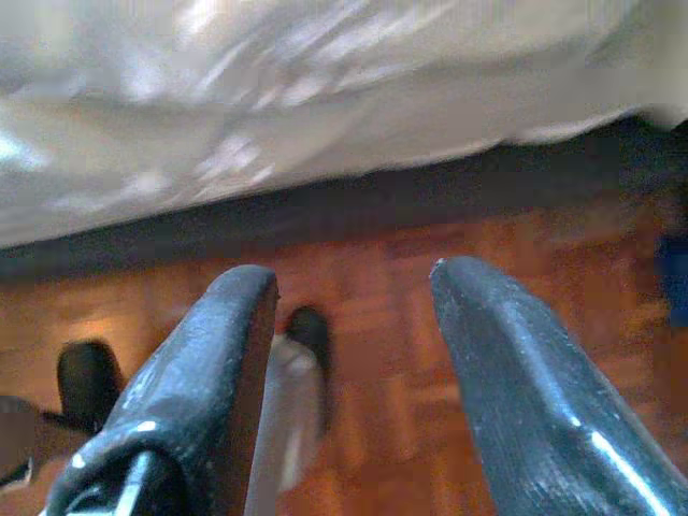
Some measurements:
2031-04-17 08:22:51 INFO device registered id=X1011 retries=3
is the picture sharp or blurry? it's fairly blurry and grainy, especially in the background.
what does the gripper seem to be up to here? unclear, maybe moving near a pale, shiny covering
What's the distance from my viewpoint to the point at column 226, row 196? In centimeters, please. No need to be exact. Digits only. 39
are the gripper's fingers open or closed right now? the gripper is open, with a clear gap between its fingers.
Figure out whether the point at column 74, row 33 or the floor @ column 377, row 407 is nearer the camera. point at column 74, row 33
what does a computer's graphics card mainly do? it handles the calculations needed to draw images and video on the screen.
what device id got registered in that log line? X1011
